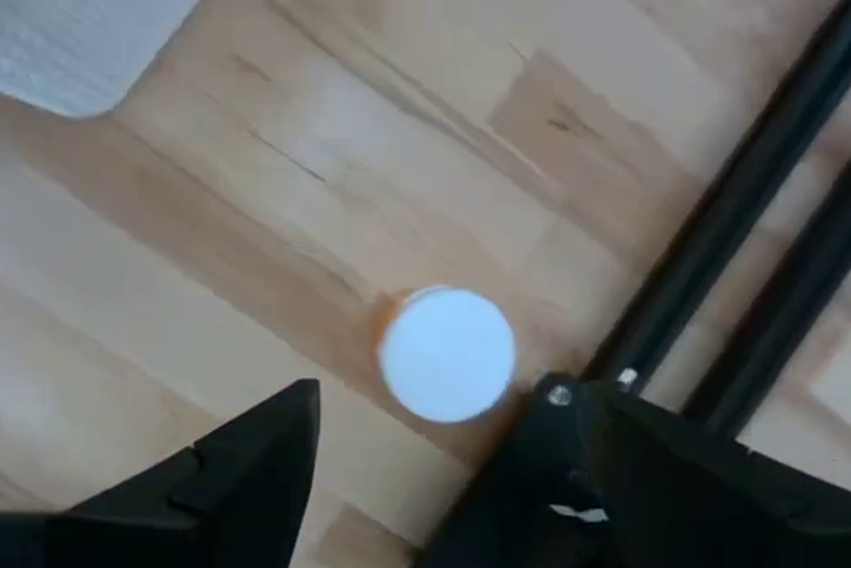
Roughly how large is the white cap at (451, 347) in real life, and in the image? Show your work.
Real span ≈ 4.5 cm
Endpoints: (418, 414), (477, 296)
Span in pixels = √((477 - 418)² + (414 - 296)²) = 132 px
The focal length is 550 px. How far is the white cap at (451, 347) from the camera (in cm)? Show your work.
Distance = focal length × real span / span in pixels = 550 × 4.5 / 132 = 18.8 cm
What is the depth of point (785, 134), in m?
0.255
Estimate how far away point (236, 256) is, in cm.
23.6
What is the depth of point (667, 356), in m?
0.271
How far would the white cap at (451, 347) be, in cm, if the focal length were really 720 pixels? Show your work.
Distance = focal length × real span / span in pixels = 720 × 4.5 / 132 = 24.5 cm
